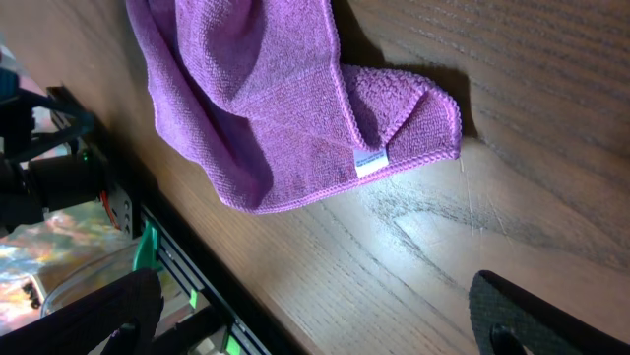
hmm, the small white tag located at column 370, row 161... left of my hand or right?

right

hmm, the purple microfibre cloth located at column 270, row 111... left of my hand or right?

left

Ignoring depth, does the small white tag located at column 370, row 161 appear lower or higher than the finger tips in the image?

Higher.

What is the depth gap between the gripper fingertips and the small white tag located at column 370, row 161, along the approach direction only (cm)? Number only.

8.1

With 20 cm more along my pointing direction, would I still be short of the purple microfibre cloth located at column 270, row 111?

No.

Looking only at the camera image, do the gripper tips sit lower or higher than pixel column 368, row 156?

Lower.

